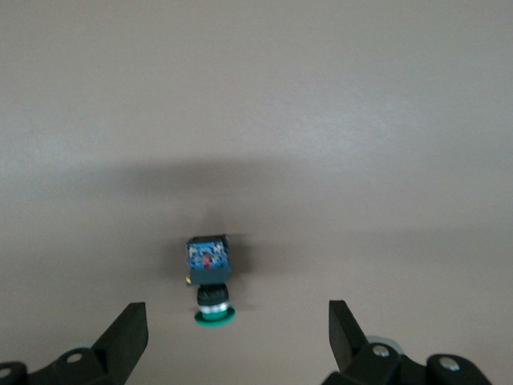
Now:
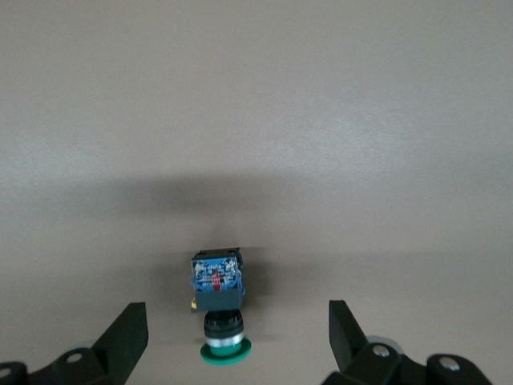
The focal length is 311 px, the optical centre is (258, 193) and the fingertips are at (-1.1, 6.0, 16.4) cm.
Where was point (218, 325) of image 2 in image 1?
[208, 295]
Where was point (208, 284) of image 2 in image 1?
[200, 263]
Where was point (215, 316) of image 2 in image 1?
[205, 288]
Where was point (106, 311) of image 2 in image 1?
[105, 282]
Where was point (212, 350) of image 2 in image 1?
[204, 315]
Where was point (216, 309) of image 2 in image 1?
[206, 283]
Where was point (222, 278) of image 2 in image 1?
[211, 259]
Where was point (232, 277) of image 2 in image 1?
[219, 258]
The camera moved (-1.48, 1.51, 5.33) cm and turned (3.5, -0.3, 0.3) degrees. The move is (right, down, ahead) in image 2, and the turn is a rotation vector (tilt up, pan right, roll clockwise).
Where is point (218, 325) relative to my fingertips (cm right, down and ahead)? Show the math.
Same point in image 1: (208, 295)
Lens distortion: small
Without the rotation = (208, 295) rotated by (-3.5, 0.3, -0.3) degrees = (209, 317)
Disparity in x = 209 − 218 = -9 px, too small to triangulate
Estimated depth ≈ 22.4 cm
Right of the camera = (x − centre x) × depth / focal length = (218 − 258) × 22.4 / 311 = -2.9 cm
Down from the camera = (y − centre y) × depth / focal length = (325 − 193) × 22.4 / 311 = 9.5 cm
From the fingertips = (right, down, depth) − fingertips = (-2.9, 9.5, 22.4) − (-1.1, 6.0, 16.4) = (-1.8, 3.5, 6.0) cm
Would the fingertips close on that exact spot? no
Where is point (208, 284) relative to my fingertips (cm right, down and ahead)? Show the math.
Same point in image 1: (200, 263)
Lens distortion: small
Without the rotation = (200, 263) rotated by (-3.5, 0.3, -0.3) degrees = (201, 283)
Disparity in x = 201 − 208 = -7 px, too small to triangulate
Estimated depth ≈ 22.2 cm
Right of the camera = (x − centre x) × depth / focal length = (208 − 258) × 22.2 / 311 = -3.6 cm
Down from the camera = (y − centre y) × depth / focal length = (284 − 193) × 22.2 / 311 = 6.5 cm
From the fingertips = (right, down, depth) − fingertips = (-3.6, 6.5, 22.2) − (-1.1, 6.0, 16.4) = (-2.5, 0.5, 5.8) cm
Would the fingertips close on that exact spot? no
